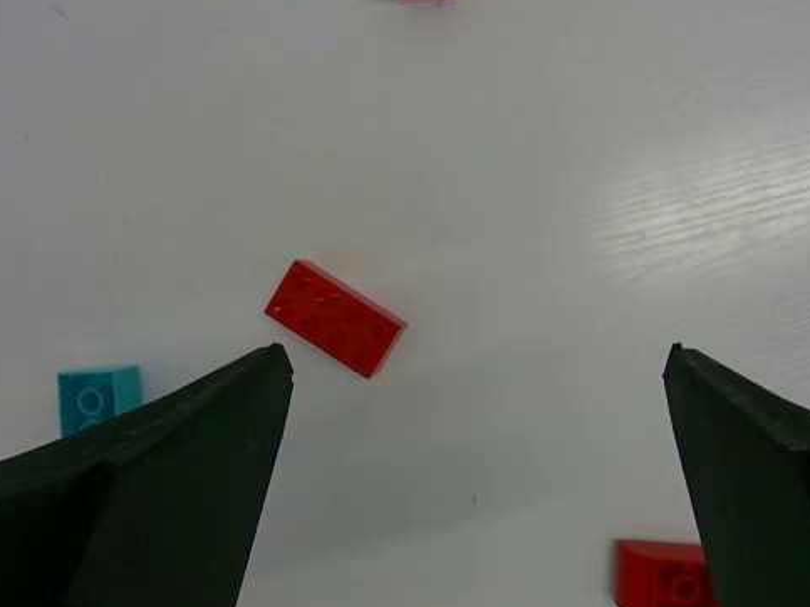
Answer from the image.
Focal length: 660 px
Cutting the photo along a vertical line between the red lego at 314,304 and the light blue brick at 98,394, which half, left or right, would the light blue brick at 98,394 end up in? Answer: left
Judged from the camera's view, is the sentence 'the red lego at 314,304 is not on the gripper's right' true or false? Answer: true
